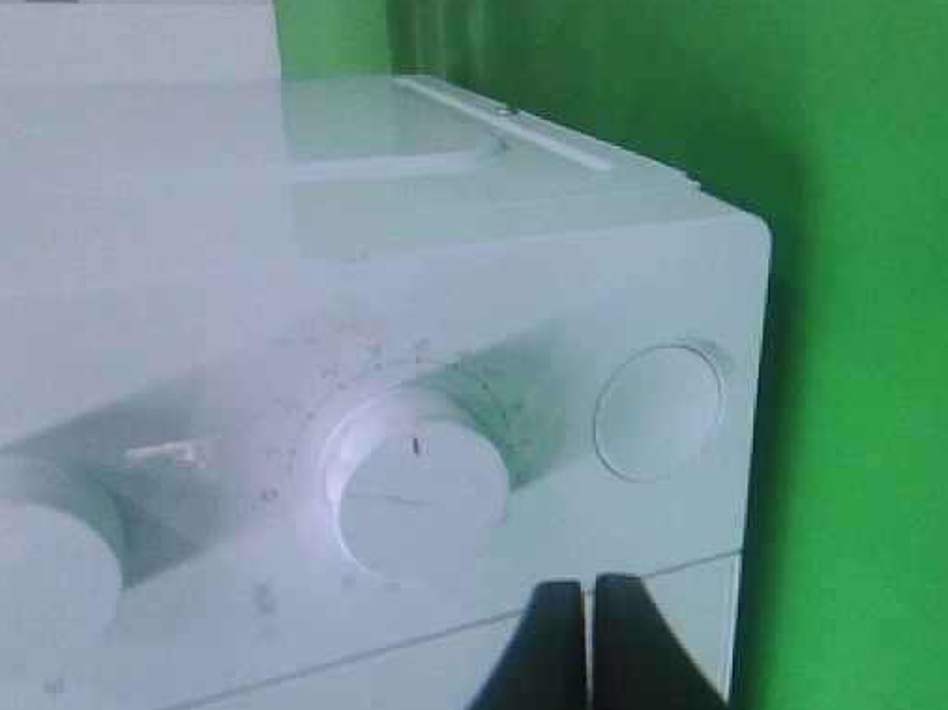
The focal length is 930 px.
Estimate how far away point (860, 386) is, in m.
0.219
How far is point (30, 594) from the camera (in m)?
0.165
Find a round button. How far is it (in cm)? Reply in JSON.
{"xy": [660, 409], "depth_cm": 22.3}
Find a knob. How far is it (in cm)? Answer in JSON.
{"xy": [413, 474], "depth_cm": 18.6}
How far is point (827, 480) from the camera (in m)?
0.235
